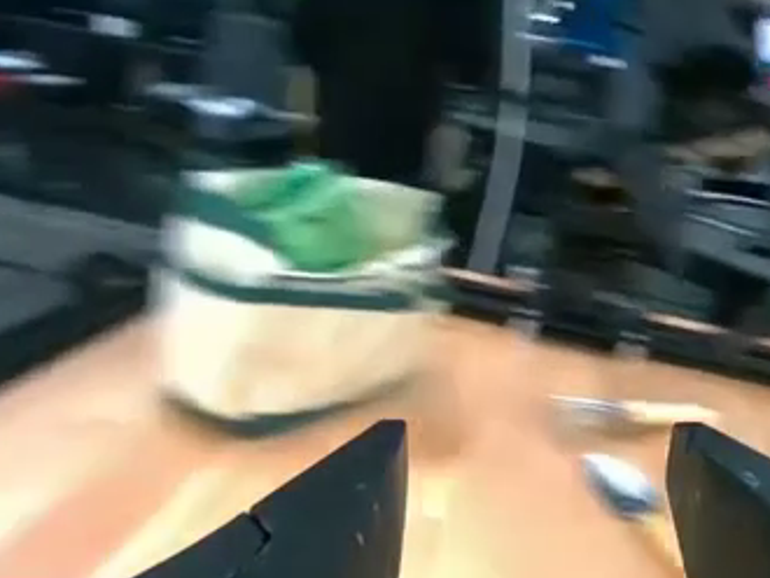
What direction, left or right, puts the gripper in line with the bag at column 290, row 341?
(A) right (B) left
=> (B) left
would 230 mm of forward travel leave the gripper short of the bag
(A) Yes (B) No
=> (A) Yes
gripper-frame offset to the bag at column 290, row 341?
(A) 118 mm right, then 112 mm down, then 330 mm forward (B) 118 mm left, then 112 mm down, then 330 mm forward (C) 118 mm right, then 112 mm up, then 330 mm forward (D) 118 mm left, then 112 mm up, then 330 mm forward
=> (B) 118 mm left, then 112 mm down, then 330 mm forward
